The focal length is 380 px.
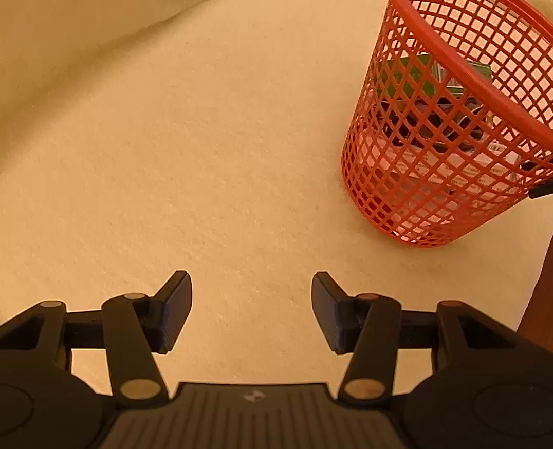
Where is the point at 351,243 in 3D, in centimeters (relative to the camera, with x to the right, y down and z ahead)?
(6.2, 1.6, 31.3)

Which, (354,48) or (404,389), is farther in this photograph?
(354,48)

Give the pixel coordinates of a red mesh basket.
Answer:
[443,128]

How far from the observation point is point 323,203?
325 millimetres

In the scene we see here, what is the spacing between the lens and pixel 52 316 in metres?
0.08

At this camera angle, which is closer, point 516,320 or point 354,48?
point 516,320

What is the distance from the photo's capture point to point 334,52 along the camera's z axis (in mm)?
409

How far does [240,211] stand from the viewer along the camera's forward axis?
0.32 m

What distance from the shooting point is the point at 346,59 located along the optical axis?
40.6 cm

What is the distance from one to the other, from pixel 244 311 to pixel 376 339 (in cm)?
20.9

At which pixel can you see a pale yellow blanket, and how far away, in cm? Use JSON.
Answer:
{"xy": [161, 117], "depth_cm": 34.8}

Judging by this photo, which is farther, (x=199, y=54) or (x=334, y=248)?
(x=199, y=54)

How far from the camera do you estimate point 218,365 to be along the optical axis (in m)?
0.26

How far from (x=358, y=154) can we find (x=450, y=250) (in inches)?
4.91

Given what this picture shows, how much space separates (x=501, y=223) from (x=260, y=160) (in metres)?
0.25

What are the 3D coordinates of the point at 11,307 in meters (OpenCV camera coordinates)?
(-0.216, 0.075, 0.255)

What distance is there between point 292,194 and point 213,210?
0.226 ft

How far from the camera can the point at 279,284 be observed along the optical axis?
0.29 meters

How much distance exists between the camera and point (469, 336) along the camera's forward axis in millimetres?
85
